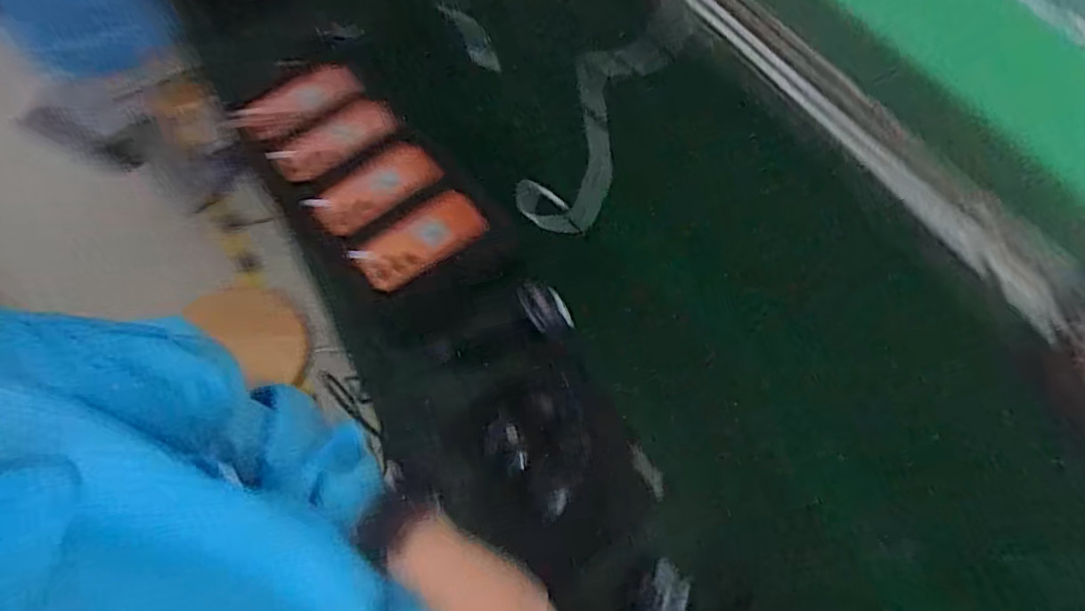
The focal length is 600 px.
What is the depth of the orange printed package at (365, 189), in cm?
85.6
